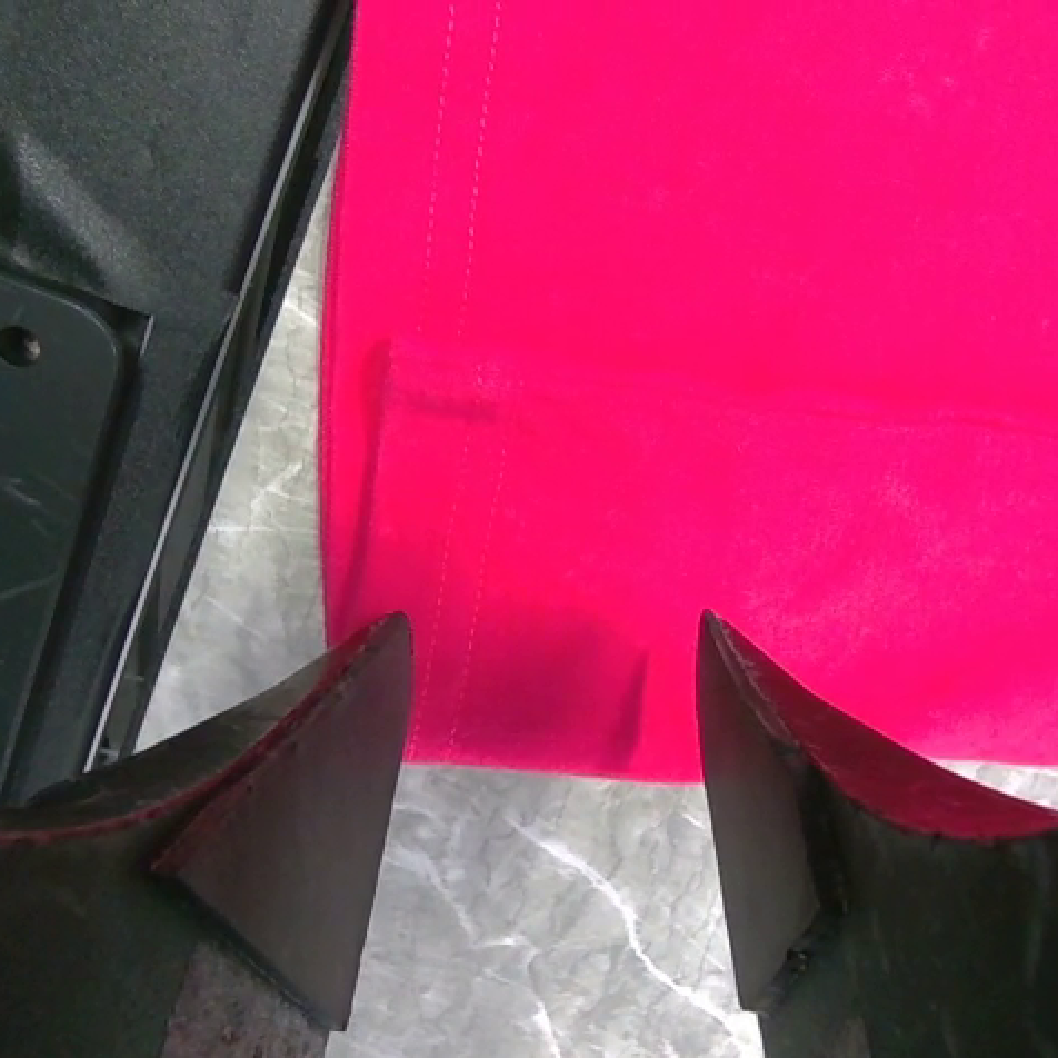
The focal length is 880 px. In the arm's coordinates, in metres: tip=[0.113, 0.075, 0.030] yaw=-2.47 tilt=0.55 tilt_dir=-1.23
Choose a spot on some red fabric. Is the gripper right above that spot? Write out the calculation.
Red fabric: pixel (841, 323)
Going straight down, the gripper lands at: (532, 588)
Offset right in the picture ≈ 0.060 m
Offset up in the picture ≈ 0.048 m
Picture right, in the arm's axes = (cos(yaw), sin(yaw)) = (cos(-2.47), sin(-2.47)) = (-0.783, -0.622)
Picture up, in the arm's axes = (-sin(yaw), cos(yaw)) = (0.622, -0.783)
Move = offset right × picture right + offset up × picture up = 0.060 × (-0.783, -0.622) + 0.048 × (0.622, -0.783) = (-0.017, -0.075) m
New position = tip + move = (0.113, 0.075) + (-0.017, -0.075) = (0.096, 0.000) m
Distance to move = √((-0.017)² + (-0.075)²) = 0.077 m
Lined up (within 0.02 m)? 0.077 ≥ 0.02, so no
